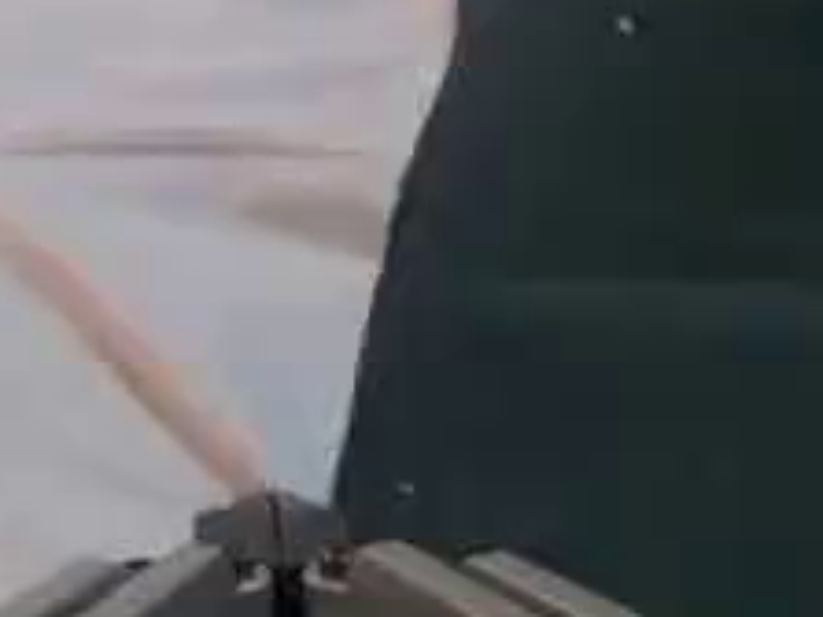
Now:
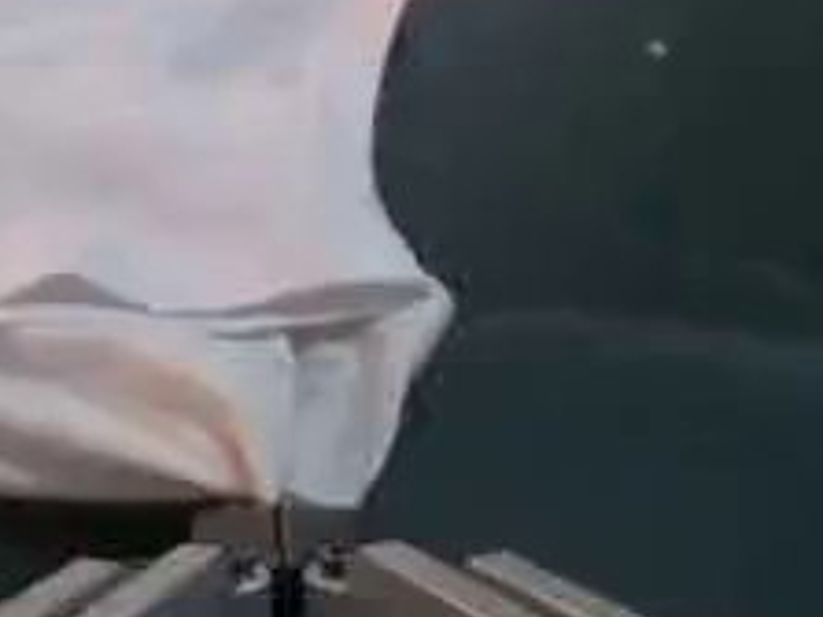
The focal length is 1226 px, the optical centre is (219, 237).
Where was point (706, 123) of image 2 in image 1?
[686, 90]
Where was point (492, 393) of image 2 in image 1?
[537, 363]
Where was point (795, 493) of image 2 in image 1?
out of view
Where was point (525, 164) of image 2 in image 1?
[525, 142]
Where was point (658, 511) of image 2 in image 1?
[717, 460]
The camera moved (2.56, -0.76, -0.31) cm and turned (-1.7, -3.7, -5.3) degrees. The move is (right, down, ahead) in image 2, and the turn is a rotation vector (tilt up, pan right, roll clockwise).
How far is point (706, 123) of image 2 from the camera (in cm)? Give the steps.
Same point in image 1: (686, 90)
Lens distortion: small
Corrected for the turn = (686, 90) rotated by (1.7, 3.7, 5.3) degrees = (795, 97)
Disparity in x = 795 - 706 = 89 px
Pixels from centre = 795 - 219 = 576 px
Depth = (focal length · move right - pixels from centre · move ahead) / disparity = (1226 · 2.56 - 576 · (-0.31)) / 89 = (3138.56 - (-178.56)) / 89 = 3317.12 / 89 = 37.3 cm
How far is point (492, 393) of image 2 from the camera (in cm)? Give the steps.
Same point in image 1: (537, 363)
Lens distortion: small
Corrected for the turn = (537, 363) rotated by (1.7, 3.7, 5.3) degrees = (610, 361)
Disparity in x = 610 - 492 = 118 px
Pixels from centre = 610 - 219 = 391 px
Depth = (focal length · move right - pixels from centre · move ahead) / disparity = (1226 · 2.56 - 391 · (-0.31)) / 118 = (3138.56 - (-121.21)) / 118 = 3259.77 / 118 = 27.6 cm
